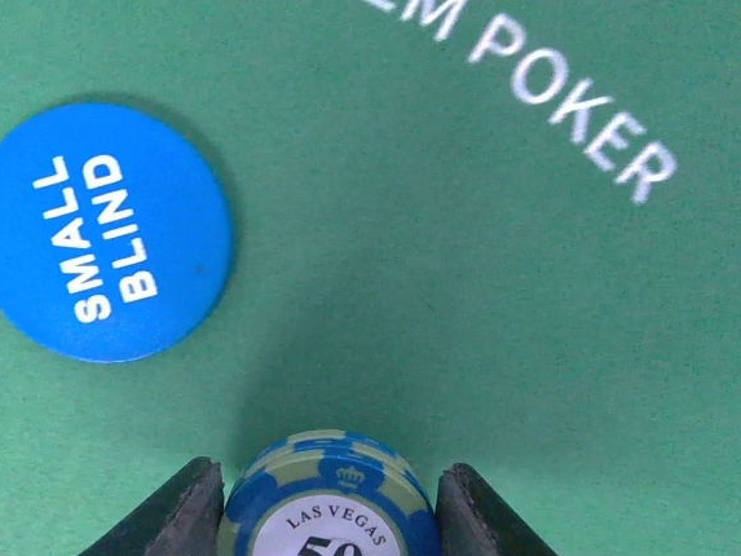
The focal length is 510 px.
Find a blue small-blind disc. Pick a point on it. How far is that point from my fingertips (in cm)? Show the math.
Where the fingertips would meet: pixel (333, 489), depth ≈ 9.5 cm
Blue small-blind disc: pixel (101, 225), depth ≈ 9.4 cm
Forward = object depth - fingertip depth = 9.4 - 9.5 = -0.1 cm
Right of the fingertips ≈ -4.3 cm
Down from the fingertips ≈ -4.9 cm
Distance = √(forward² + right² + down²) = √((-0.1)² + (-4.3)² + (-4.9)²) = 6.5 cm
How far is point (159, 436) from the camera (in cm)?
10.4
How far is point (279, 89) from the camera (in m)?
0.096
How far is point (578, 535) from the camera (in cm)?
10.9
